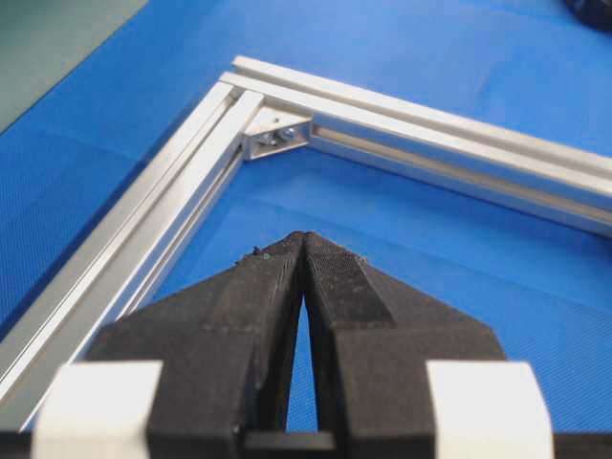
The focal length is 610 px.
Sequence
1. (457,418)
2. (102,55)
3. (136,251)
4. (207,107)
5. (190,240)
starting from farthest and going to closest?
(102,55) → (207,107) → (190,240) → (136,251) → (457,418)

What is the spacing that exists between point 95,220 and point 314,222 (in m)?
0.107

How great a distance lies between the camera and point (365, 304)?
9.4 centimetres

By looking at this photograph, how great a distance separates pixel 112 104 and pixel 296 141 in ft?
0.379

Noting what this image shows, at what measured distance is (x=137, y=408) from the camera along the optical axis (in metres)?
0.067

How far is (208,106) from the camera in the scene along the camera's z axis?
12.59 inches

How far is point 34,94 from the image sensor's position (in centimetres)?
36.3

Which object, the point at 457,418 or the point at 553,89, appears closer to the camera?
the point at 457,418

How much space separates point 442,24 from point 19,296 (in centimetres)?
33.9

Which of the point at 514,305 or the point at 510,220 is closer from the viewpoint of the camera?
the point at 514,305

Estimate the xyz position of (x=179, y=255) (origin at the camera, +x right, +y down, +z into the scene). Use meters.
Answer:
(-0.054, 0.014, 0.282)

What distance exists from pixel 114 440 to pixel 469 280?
0.242 m

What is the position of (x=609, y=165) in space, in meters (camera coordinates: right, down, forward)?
(0.152, -0.029, 0.294)

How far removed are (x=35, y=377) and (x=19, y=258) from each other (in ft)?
0.262

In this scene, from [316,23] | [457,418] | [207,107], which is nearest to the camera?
[457,418]

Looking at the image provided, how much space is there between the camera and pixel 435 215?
31.1 centimetres

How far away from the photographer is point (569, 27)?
17.77 inches

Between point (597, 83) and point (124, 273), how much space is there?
1.089 ft

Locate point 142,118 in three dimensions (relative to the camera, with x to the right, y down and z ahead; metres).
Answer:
(-0.088, -0.062, 0.352)

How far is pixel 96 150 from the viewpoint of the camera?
332mm

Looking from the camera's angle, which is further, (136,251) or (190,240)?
(190,240)

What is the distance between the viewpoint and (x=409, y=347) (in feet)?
0.248

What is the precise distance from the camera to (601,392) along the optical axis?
25.0 cm
